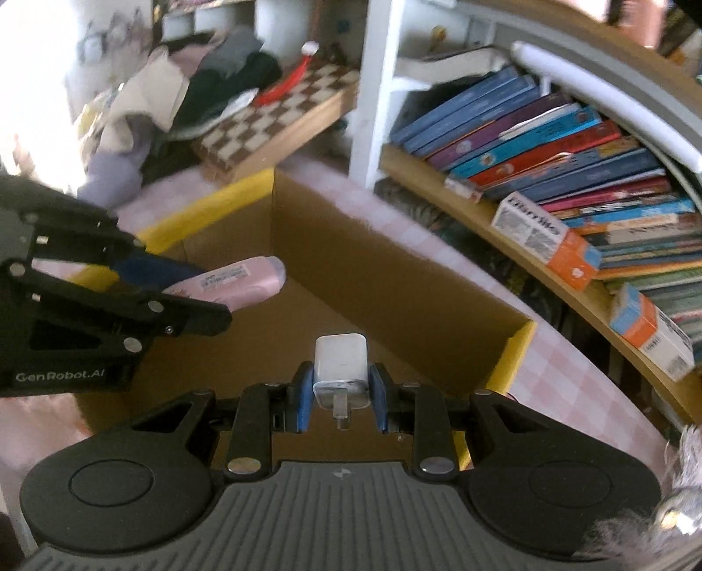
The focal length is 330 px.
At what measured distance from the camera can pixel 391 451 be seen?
22.9cm

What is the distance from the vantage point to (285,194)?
26.6 cm

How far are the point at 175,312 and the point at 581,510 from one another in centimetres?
15.2

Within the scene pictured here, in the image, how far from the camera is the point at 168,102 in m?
0.400

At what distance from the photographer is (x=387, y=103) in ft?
1.254

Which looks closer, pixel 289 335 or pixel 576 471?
pixel 576 471

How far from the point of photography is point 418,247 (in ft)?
1.279

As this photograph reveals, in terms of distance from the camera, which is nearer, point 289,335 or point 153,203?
point 289,335

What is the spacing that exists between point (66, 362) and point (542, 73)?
0.371m

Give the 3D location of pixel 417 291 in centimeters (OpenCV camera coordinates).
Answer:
(5.3, -0.1, 22.1)

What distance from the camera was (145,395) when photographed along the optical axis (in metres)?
0.229

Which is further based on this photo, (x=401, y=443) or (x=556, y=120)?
(x=556, y=120)

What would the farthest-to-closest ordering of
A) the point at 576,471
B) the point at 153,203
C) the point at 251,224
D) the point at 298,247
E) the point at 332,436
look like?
the point at 153,203 → the point at 298,247 → the point at 251,224 → the point at 332,436 → the point at 576,471

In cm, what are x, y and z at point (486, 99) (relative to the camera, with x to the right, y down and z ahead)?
(19.1, -25.2, 34.3)

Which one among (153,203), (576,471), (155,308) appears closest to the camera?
(576,471)

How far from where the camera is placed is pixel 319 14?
586 mm

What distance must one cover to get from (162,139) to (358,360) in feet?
1.621

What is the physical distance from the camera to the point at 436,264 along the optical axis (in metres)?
0.203

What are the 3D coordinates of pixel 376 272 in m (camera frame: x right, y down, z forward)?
(0.027, -0.015, 0.243)

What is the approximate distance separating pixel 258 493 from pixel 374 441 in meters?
0.208

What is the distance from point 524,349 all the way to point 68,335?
21.0cm

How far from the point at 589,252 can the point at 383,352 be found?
280 millimetres

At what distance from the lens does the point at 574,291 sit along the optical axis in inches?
12.45
